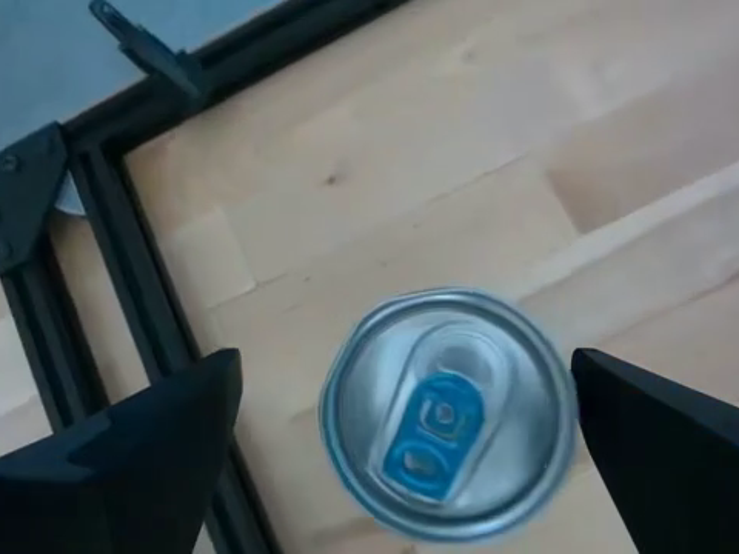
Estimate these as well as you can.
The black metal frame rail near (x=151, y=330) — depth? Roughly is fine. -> The camera sees the black metal frame rail near (x=151, y=330) at a depth of 9 inches.
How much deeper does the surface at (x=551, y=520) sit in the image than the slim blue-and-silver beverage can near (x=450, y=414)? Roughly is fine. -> The depth gap between the slim blue-and-silver beverage can near (x=450, y=414) and the farther surface at (x=551, y=520) is 5 inches.
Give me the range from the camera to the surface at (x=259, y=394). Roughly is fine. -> The camera's distance to the surface at (x=259, y=394) comes out to 9 inches.
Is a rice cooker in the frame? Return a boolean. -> False
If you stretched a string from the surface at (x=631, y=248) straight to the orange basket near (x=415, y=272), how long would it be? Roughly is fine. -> This photo doesn't show any orange basket.
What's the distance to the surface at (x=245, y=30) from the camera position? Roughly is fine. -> From where the picture was taken, the surface at (x=245, y=30) is about 10 inches away.
